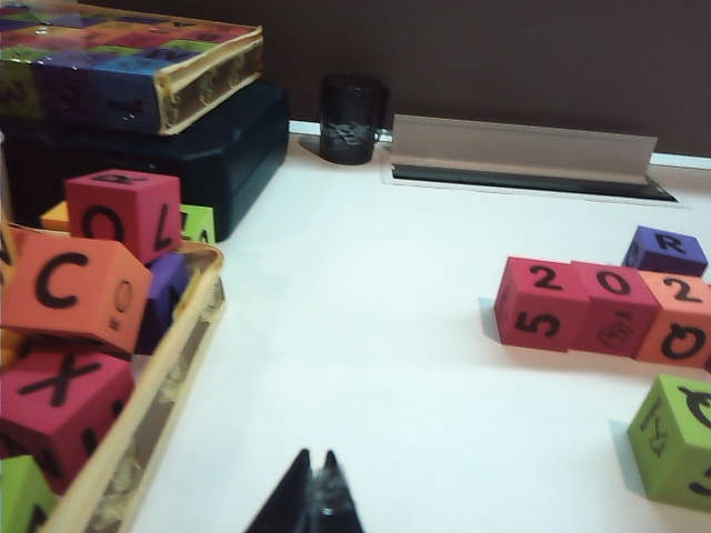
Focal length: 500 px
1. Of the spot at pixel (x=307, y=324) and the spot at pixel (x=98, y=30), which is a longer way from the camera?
The farther one is the spot at pixel (x=98, y=30).
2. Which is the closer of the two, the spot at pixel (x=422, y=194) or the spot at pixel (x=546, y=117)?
Going with the spot at pixel (x=422, y=194).
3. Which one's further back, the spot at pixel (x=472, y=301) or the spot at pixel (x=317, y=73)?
The spot at pixel (x=317, y=73) sits farther back.
